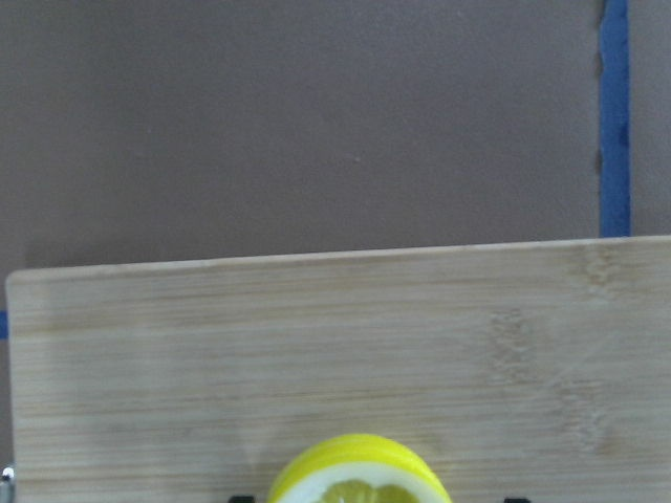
range to pixel (585, 400)	0.15m
straight-line distance pixel (445, 394) to pixel (21, 135)	0.17m
closer to camera (pixel (596, 302) vs pixel (21, 135))	Pixel (596, 302)
pixel (207, 225) z distance from camera	0.17m
